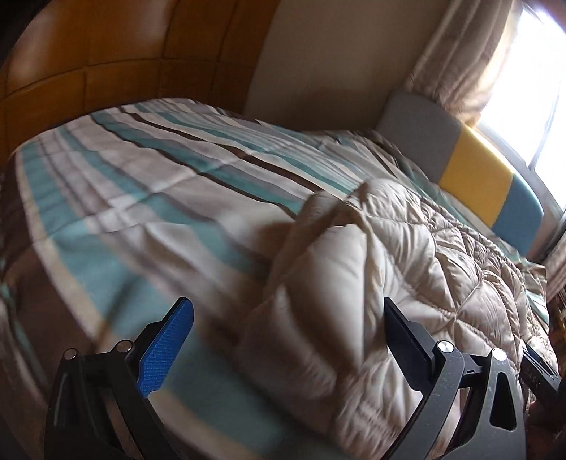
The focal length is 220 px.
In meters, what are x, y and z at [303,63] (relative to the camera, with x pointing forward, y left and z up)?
(1.149, -0.128, 1.080)

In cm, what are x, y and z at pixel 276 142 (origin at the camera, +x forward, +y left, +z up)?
(42.4, 1.3, 17.6)

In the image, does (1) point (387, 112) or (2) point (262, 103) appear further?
(2) point (262, 103)

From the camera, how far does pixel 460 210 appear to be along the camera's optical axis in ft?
2.49

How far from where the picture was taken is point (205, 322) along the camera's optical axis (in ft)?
0.43

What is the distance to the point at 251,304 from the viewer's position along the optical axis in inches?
5.97

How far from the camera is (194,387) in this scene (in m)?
0.10

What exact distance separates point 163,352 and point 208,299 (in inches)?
2.81

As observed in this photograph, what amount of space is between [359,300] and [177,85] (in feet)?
4.22

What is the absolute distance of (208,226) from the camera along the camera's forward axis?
0.648ft

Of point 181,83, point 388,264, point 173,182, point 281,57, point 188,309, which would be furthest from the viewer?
point 281,57

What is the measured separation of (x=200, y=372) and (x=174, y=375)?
16mm

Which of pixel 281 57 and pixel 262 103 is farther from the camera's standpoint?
pixel 262 103

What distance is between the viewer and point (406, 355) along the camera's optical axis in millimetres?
71

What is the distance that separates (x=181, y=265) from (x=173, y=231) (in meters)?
0.04

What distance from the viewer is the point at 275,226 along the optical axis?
22.7cm

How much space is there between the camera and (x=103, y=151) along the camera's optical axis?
0.25 metres

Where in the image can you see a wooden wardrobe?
(85, 68)
